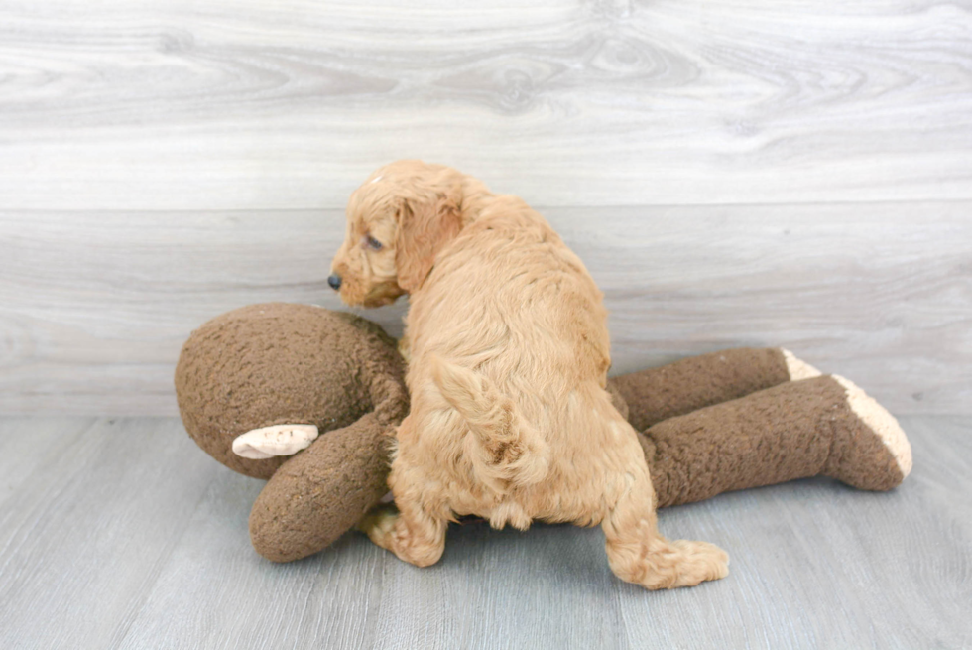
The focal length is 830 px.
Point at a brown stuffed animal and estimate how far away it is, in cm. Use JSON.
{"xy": [359, 397], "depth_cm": 68.5}
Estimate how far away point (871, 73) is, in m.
0.756
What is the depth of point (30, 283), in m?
0.831
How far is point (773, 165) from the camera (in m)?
0.780
